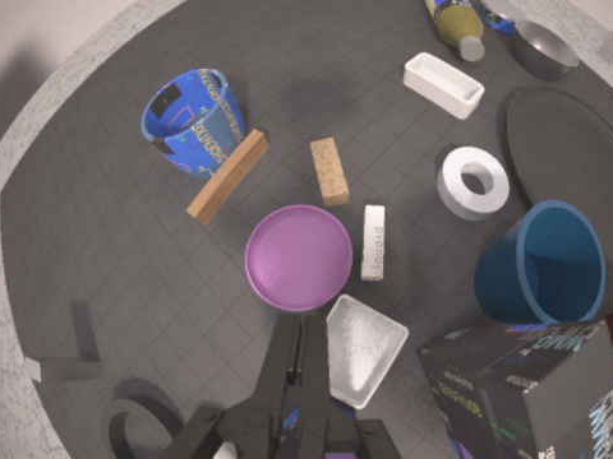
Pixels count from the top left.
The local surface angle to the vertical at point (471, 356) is 0 deg.
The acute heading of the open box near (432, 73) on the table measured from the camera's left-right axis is 45 deg.
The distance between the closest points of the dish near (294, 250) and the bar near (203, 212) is 0.05 m.
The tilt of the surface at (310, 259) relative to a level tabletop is 0 deg.
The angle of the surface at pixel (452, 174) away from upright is 90 deg.
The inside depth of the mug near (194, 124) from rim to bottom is 0.07 m.
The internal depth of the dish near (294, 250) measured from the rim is 0.01 m.
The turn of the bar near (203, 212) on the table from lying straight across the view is 54 deg.
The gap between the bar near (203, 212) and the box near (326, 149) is 0.04 m.
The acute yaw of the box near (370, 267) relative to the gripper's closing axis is 86 deg.
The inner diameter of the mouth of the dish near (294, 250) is 0.08 m.
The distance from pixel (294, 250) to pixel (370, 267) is 0.06 m.
